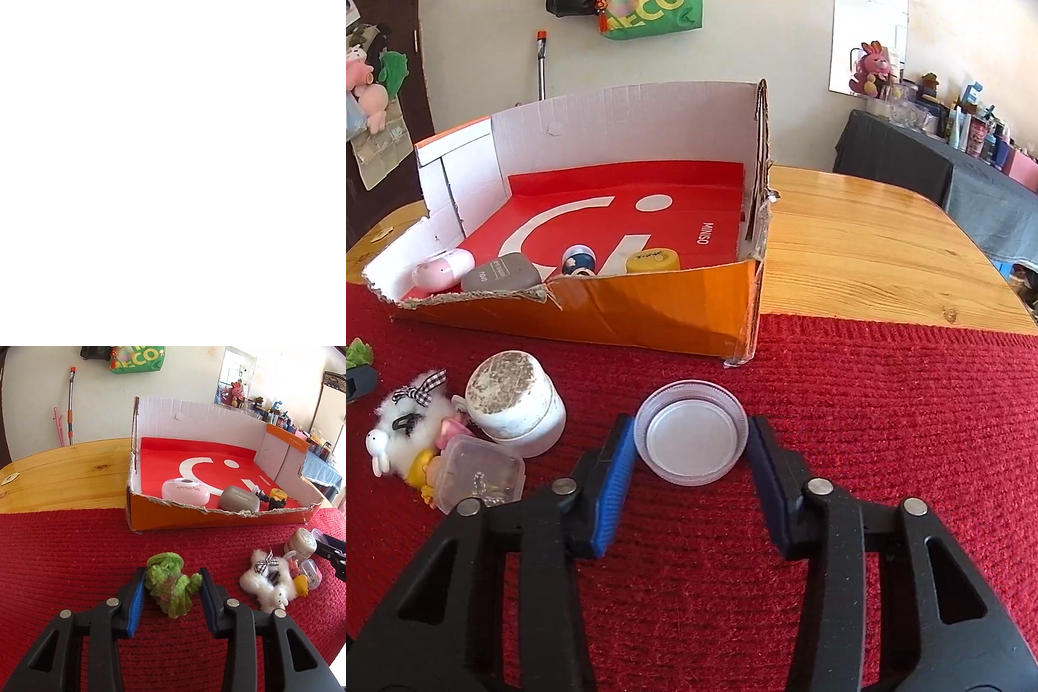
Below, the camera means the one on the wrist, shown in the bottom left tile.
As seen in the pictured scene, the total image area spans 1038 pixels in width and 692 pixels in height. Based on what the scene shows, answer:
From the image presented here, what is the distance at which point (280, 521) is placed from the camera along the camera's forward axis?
0.178 m

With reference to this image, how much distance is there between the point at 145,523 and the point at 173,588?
6.8 cm

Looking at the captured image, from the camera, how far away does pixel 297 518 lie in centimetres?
18.4

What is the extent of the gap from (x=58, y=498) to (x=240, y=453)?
359 mm

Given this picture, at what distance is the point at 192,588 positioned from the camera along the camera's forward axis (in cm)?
10.0

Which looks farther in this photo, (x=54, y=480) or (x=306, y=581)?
(x=54, y=480)

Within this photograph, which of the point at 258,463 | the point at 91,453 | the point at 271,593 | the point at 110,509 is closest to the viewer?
the point at 271,593

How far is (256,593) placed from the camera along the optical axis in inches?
4.41

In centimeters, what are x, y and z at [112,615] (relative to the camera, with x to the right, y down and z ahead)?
(-2.9, 4.6, 6.4)

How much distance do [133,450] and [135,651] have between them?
204mm

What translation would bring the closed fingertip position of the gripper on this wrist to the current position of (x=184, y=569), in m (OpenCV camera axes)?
(0.010, -0.002, 0.004)

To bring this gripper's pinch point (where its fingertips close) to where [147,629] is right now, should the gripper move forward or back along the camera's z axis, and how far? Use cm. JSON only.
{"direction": "back", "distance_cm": 3.4}

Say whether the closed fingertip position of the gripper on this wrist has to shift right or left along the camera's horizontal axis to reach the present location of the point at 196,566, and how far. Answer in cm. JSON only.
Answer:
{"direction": "right", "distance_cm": 2.1}

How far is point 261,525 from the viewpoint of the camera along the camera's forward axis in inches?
7.24

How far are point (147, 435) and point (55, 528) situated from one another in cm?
22.4

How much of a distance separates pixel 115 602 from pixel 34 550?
0.121 m

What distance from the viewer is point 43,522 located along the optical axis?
14.5cm

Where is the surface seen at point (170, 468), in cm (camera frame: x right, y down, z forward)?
(-0.4, -8.1, 25.1)

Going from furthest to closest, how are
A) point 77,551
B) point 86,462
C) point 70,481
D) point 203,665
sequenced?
point 86,462 → point 70,481 → point 77,551 → point 203,665

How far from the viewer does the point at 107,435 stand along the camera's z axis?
1.053 m

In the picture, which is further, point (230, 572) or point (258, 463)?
point (258, 463)

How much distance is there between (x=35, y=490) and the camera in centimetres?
19.4

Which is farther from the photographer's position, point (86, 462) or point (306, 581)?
point (86, 462)

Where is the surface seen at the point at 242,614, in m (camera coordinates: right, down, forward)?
(0.033, 0.045, 0.064)

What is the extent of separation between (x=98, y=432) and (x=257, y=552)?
1.279 metres

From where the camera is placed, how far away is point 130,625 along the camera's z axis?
0.063 metres

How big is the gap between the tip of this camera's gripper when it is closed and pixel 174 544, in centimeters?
2.9
